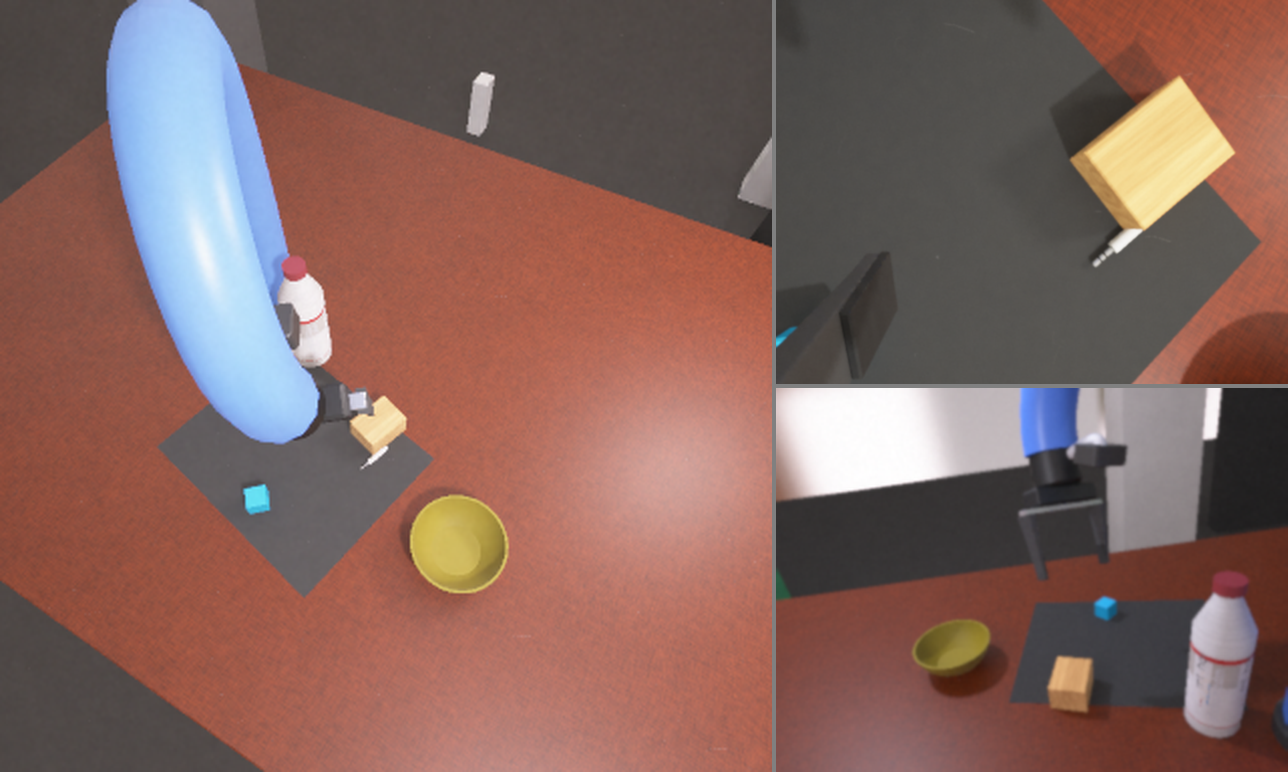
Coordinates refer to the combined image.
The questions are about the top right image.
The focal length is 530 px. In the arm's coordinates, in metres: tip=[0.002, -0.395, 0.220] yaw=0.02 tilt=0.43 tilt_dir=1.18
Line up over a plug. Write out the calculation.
Plug: at (1116, 244)
Spot straight below the gripper: (1027, 246)
Offset right in the image ≈ 0.046 m
Offset up in the image ≈ 0.000 m
Image right, in the arm's axes = (cos(yaw), sin(yaw)) = (cos(0.02), sin(0.02)) = (1.000, 0.020)
Image up, in the arm's axes = (-sin(yaw), cos(yaw)) = (-0.020, 1.000)
Move = offset right × image right + offset up × image up = 0.046 × (1.000, 0.020) + 0.000 × (-0.020, 1.000) = (0.046, 0.001) m
Target = tip + move = (0.002, -0.395) + (0.046, 0.001) = (0.048, -0.394) m
Distance to move = √(0.046² + 0.001²) = 0.046 m
Already lined up (within 0.02 m)? 0.046 ≥ 0.02, so no
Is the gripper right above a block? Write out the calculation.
Block: at (1153, 156)
Spot straight below the gripper: (1027, 246)
Offset right in the image ≈ 0.056 m
Offset up in the image ≈ 0.044 m
Image right, in the arm's axes = (cos(yaw), sin(yaw)) = (cos(0.02), sin(0.02)) = (1.000, 0.020)
Image up, in the arm's axes = (-sin(yaw), cos(yaw)) = (-0.020, 1.000)
Move = offset right × image right + offset up × image up = 0.056 × (1.000, 0.020) + 0.044 × (-0.020, 1.000) = (0.055, 0.045) m
Target = tip + move = (0.002, -0.395) + (0.055, 0.045) = (0.057, -0.350) m
Distance to move = √(0.055² + 0.045²) = 0.071 m
Lined up (within 0.02 m)? 0.071 ≥ 0.02, so no
